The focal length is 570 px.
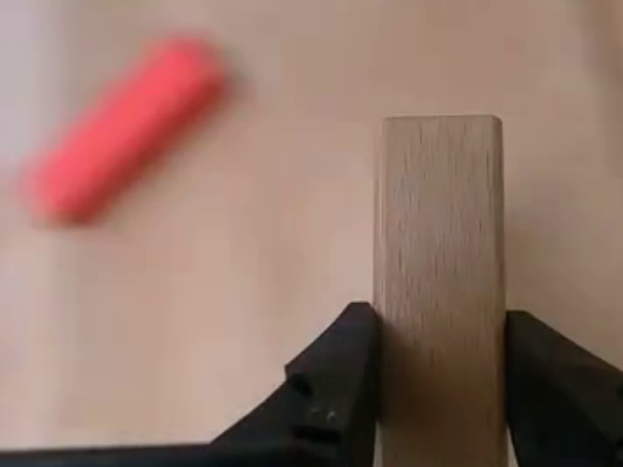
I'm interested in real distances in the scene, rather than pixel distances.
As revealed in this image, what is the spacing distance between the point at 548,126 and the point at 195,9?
0.431ft

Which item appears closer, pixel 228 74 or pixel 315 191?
pixel 315 191

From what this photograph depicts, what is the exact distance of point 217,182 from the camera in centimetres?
19.3

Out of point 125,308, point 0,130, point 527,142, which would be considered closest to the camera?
point 527,142

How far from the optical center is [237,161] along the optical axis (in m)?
0.192

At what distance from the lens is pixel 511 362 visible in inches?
3.41

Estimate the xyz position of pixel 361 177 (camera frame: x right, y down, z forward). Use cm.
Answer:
(1.6, -1.7, 17.3)

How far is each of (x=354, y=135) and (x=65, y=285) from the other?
0.114 metres

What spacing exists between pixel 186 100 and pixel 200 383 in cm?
9.1

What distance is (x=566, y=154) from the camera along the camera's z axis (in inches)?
5.89

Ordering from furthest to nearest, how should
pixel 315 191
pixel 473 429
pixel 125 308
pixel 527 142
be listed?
pixel 125 308 → pixel 315 191 → pixel 527 142 → pixel 473 429

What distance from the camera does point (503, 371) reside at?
9.0 centimetres

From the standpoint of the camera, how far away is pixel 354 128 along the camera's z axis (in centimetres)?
17.7

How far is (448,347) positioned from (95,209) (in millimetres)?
151

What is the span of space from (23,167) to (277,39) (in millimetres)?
109

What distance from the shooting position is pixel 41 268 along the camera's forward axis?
21.6cm

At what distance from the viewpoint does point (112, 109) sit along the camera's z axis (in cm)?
19.9

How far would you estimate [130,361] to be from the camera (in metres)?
0.194

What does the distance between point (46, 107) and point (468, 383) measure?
198 mm

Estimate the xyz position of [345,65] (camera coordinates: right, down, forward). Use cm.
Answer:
(1.1, -5.4, 18.2)

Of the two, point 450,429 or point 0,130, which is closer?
point 450,429

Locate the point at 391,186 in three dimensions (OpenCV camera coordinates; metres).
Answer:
(0.015, -0.008, 0.101)

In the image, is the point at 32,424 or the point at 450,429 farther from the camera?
the point at 32,424
